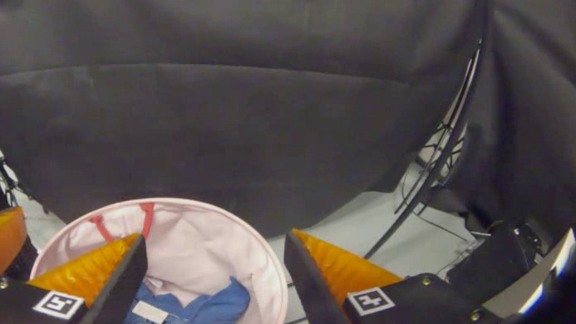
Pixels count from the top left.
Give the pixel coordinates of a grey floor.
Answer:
column 350, row 226
